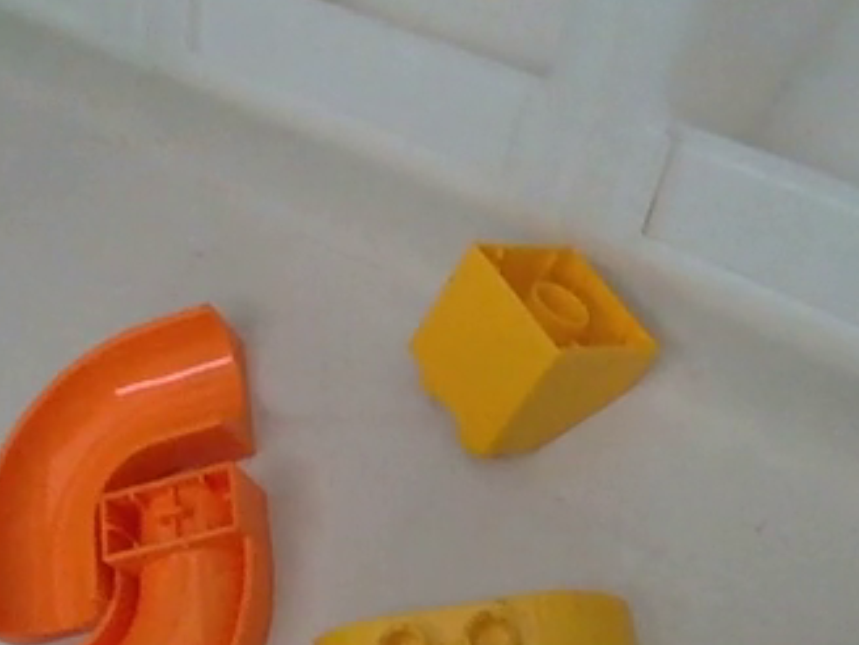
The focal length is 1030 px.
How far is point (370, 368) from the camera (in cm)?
23.6
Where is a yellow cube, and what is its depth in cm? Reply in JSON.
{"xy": [525, 344], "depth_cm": 19.4}
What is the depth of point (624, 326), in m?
0.212
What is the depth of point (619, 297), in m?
0.224
